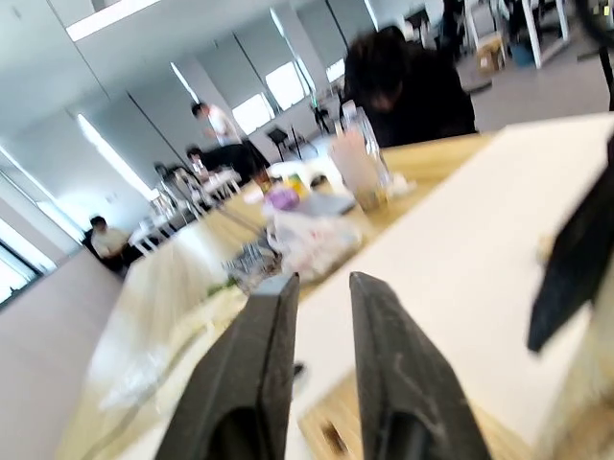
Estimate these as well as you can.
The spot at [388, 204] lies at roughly 63 centimetres from the camera.
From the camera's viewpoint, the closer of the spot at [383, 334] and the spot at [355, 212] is the spot at [383, 334].
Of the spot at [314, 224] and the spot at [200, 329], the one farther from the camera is the spot at [314, 224].
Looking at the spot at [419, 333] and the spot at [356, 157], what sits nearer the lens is the spot at [419, 333].
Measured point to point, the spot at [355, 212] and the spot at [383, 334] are 63 centimetres apart.
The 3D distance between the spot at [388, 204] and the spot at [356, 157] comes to 12 centimetres.
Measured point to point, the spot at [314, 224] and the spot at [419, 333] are 50 centimetres apart.
